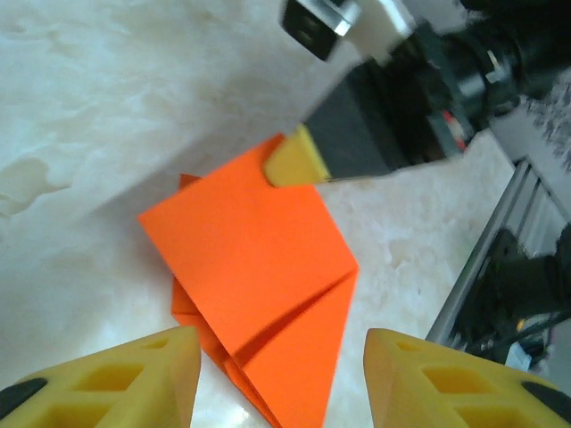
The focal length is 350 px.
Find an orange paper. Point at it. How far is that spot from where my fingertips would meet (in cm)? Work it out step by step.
Where the fingertips would meet: pixel (282, 345), depth ≈ 9.4 cm
Orange paper: pixel (256, 253), depth ≈ 20.7 cm
Forward = object depth − fingertip depth = 20.7 − 9.4 = 11.3 cm
Right of the fingertips ≈ -1.4 cm
Down from the fingertips ≈ -1.3 cm
Total distance = √(forward² + right² + down²) = √(11.3² + (-1.4)² + (-1.3)²) = 11.5 cm
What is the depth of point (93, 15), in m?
0.256
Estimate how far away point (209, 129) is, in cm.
27.7
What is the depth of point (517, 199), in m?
0.530
